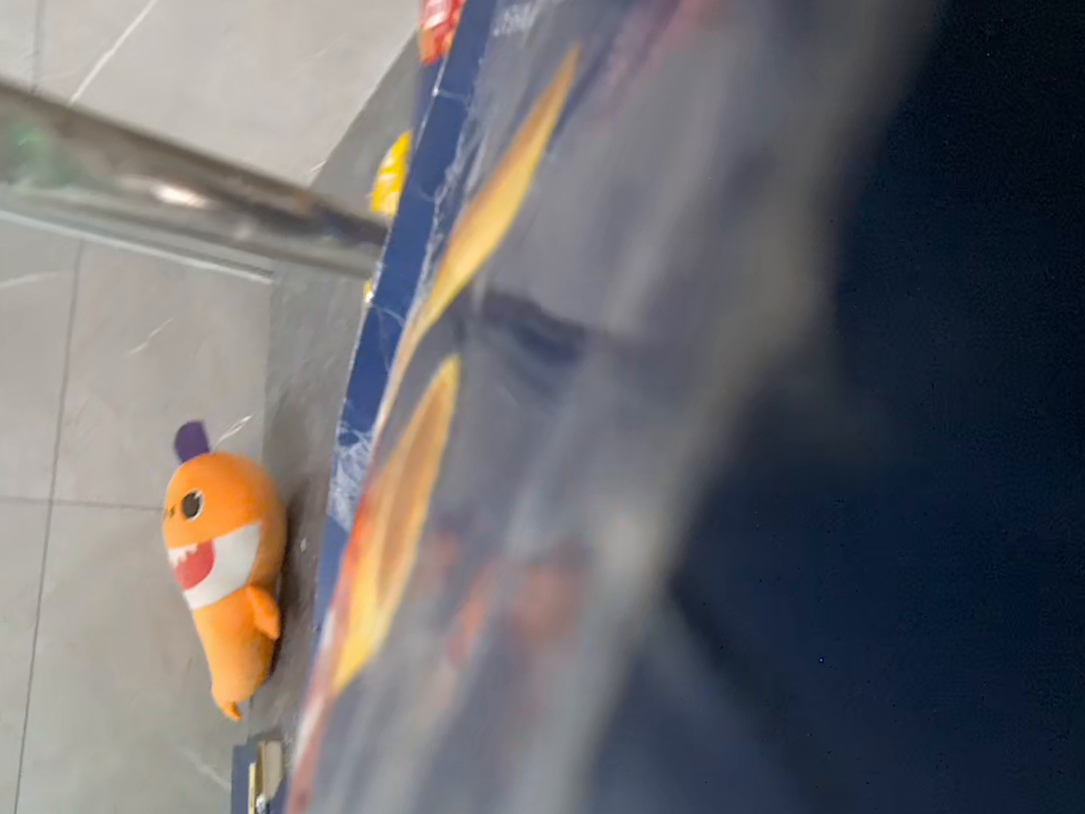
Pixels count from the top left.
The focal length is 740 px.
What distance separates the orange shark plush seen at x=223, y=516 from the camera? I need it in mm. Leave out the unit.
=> 601
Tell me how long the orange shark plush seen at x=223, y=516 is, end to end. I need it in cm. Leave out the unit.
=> 21.9
